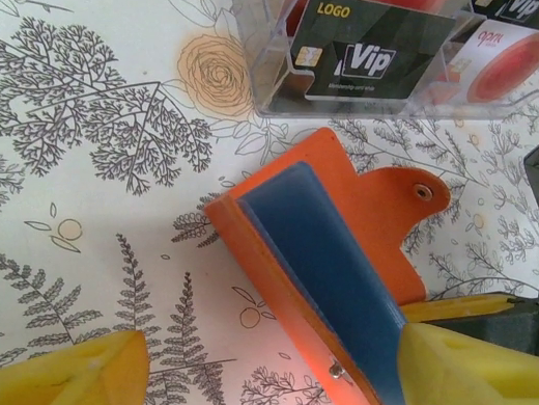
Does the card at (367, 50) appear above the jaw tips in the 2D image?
Yes
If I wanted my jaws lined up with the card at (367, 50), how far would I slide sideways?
Right 43 millimetres
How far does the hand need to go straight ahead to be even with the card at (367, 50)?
121 millimetres
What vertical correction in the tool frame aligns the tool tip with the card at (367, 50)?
Up 53 millimetres
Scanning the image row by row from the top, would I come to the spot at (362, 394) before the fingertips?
No
